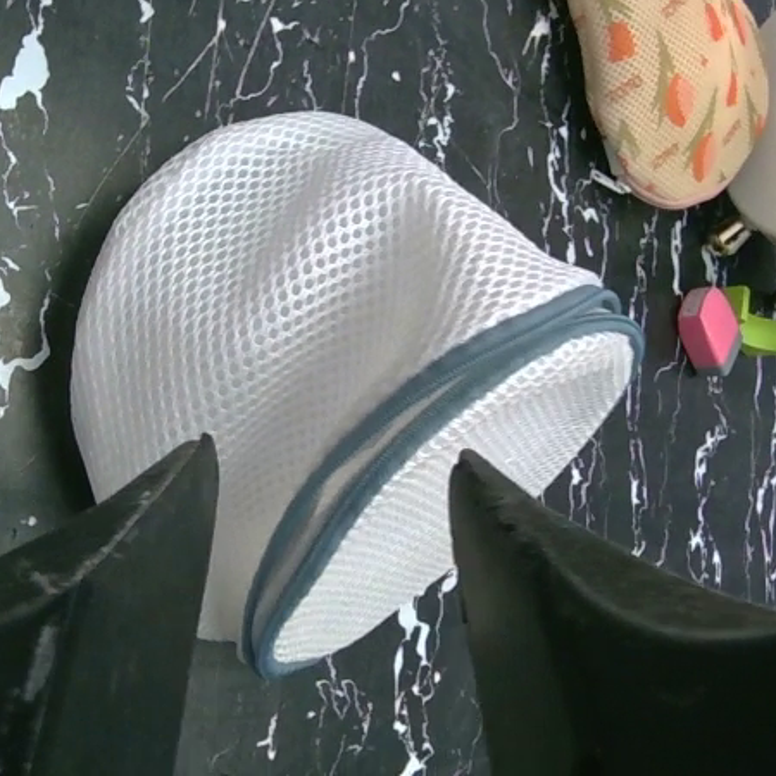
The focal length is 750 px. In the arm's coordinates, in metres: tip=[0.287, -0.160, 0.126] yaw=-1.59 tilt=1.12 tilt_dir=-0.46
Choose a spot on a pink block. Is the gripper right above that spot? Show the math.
Pink block: pixel (709, 331)
Spot straight below the gripper: (93, 451)
Error right in the image ≈ 0.401 m
Error up in the image ≈ 0.071 m
Image right, in the arm's axes = (cos(yaw), sin(yaw)) = (cos(-1.59), sin(-1.59)) = (-0.019, -1.000)
Image up, in the arm's axes = (-sin(yaw), cos(yaw)) = (1.000, -0.019)
Move = error right × image right + error up × image up = 0.401 × (-0.019, -1.000) + 0.071 × (1.000, -0.019) = (0.063, -0.402) m
New position = tip + move = (0.287, -0.160) + (0.063, -0.402) = (0.350, -0.562) m
Distance to move = √(0.063² + (-0.402)²) = 0.407 m
Lined up (within 0.02 m)? 0.407 ≥ 0.02, so no
